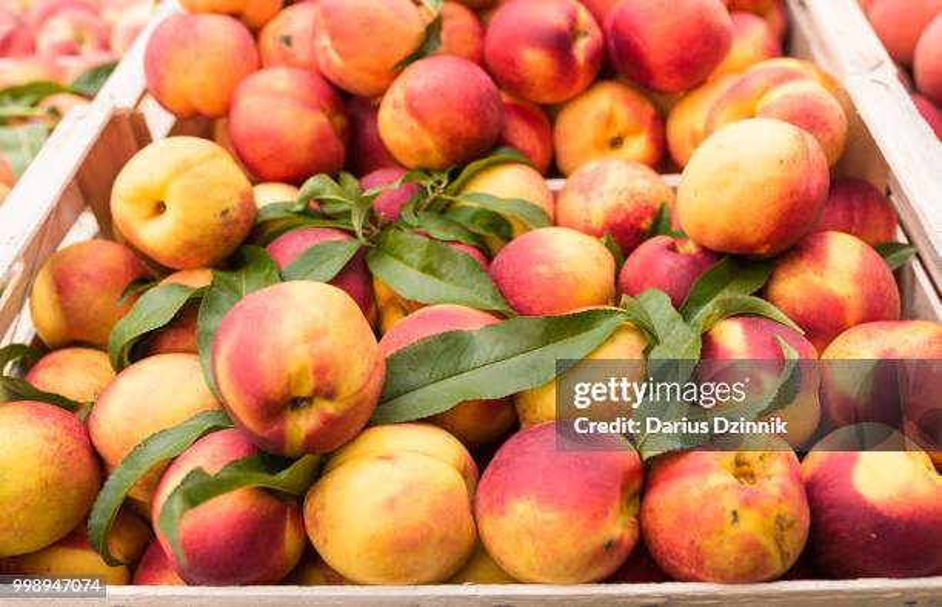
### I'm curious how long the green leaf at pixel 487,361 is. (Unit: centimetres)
11 centimetres

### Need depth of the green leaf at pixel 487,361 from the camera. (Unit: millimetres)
566 millimetres

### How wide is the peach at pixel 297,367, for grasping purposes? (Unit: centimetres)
7 centimetres

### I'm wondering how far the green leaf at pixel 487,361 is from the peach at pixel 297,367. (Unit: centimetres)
9 centimetres

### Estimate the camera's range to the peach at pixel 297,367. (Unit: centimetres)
51 centimetres

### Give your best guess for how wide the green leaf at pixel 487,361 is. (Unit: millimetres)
30 millimetres

